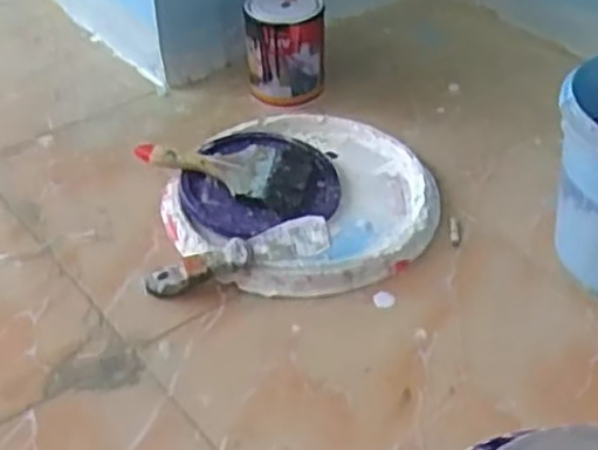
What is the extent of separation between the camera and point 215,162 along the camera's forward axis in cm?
97.2

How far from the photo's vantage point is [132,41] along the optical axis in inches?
47.36

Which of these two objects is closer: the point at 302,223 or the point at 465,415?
the point at 465,415

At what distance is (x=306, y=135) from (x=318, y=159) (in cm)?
6.0

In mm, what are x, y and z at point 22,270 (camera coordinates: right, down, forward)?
(-292, 48, 894)

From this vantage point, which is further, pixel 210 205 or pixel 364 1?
pixel 364 1

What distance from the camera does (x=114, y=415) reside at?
75.0 cm

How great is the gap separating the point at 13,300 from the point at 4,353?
7.2 centimetres

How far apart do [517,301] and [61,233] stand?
1.642ft

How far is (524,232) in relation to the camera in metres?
0.926

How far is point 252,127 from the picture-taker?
1063 mm

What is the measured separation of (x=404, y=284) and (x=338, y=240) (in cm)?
8.8

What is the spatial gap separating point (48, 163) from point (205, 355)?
1.233 ft

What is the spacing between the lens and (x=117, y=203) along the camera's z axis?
97.3cm

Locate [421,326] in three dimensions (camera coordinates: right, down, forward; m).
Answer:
(0.123, 0.101, 0.827)

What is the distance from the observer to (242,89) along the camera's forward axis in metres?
1.148

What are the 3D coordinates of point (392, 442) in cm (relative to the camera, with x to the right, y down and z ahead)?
(8.1, 18.9, 71.9)

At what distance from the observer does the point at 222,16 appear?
3.960ft

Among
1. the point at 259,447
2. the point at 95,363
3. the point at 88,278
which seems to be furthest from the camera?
the point at 88,278

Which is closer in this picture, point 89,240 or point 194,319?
point 194,319

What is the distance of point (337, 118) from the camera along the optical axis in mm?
1065

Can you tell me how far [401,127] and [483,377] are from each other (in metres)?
0.418

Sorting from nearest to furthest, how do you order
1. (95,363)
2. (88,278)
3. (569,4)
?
(95,363) < (88,278) < (569,4)
